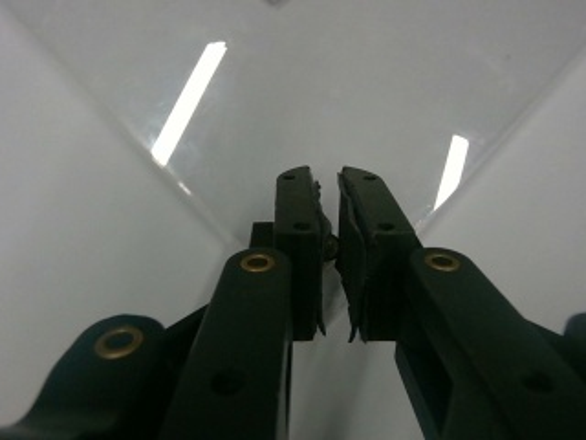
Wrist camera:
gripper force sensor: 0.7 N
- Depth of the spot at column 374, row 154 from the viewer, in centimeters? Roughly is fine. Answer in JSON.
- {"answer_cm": 13}
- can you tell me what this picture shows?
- a black two-fingered gripper is held over a shiny, see-through flat panel on a pale surface, with bright light reflections on it.
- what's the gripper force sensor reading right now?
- 0.7 N
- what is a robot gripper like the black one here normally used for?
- it's used for grabbing and holding objects.
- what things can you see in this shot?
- there's a black gripper with brass-coloured rings at its joints, a glossy clear panel and a pale surface under it.
